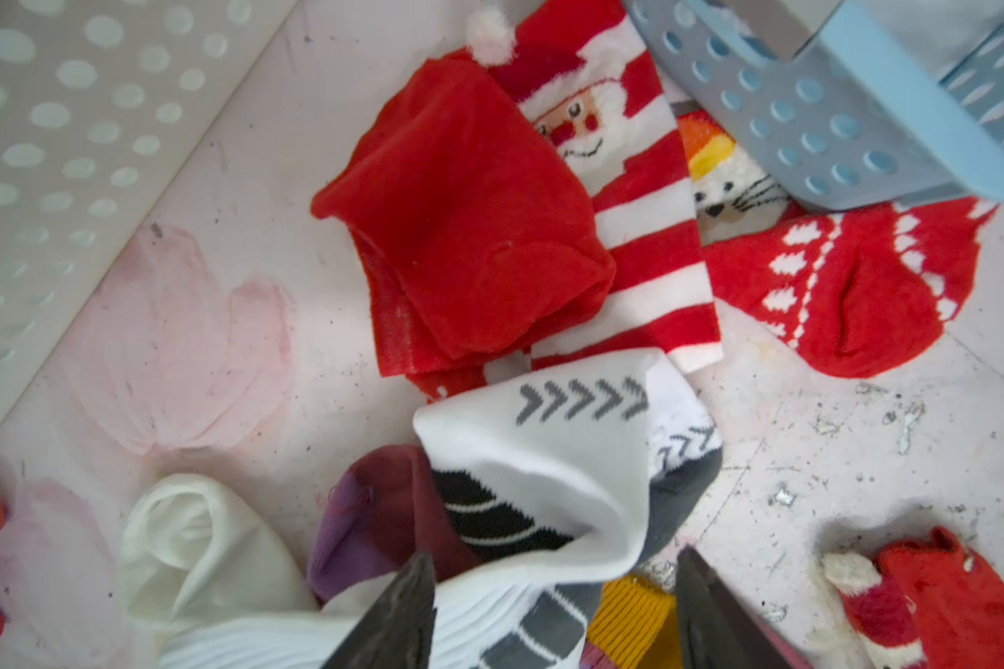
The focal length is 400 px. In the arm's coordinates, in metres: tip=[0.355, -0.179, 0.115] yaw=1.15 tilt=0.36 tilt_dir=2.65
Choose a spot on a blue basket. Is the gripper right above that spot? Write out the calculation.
Blue basket: pixel (863, 135)
Going straight down, the gripper lands at: (550, 434)
Gap right in the picture ~ 0.090 m
Gap up in the picture ~ 0.105 m
Picture right, in the arm's axes = (cos(yaw), sin(yaw)) = (cos(1.15), sin(1.15)) = (0.408, 0.913)
Picture up, in the arm's axes = (-sin(yaw), cos(yaw)) = (-0.913, 0.408)
Move = gap right * picture right + gap up * picture up = 0.090 * (0.408, 0.913) + 0.105 * (-0.913, 0.408) = (-0.059, 0.125) m
New position = tip + move = (0.355, -0.179) + (-0.059, 0.125) = (0.296, -0.054) m
Length of the move = sqrt((-0.059)**2 + 0.125**2) = 0.138 m
Lined up (within 0.02 m)? 0.138 >= 0.02, so no
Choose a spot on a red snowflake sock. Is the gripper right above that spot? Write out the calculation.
Red snowflake sock: pixel (855, 283)
Going straight down, the gripper lands at: (550, 434)
Gap right in the picture ~ 0.126 m
Gap up in the picture ~ 0.066 m
Picture right, in the arm's axes = (cos(yaw), sin(yaw)) = (cos(1.15), sin(1.15)) = (0.408, 0.913)
Picture up, in the arm's axes = (-sin(yaw), cos(yaw)) = (-0.913, 0.408)
Move = gap right * picture right + gap up * picture up = 0.126 * (0.408, 0.913) + 0.066 * (-0.913, 0.408) = (-0.009, 0.142) m
New position = tip + move = (0.355, -0.179) + (-0.009, 0.142) = (0.346, -0.037) m
Length of the move = sqrt((-0.009)**2 + 0.142**2) = 0.142 m
Lined up (within 0.02 m)? 0.142 >= 0.02, so no
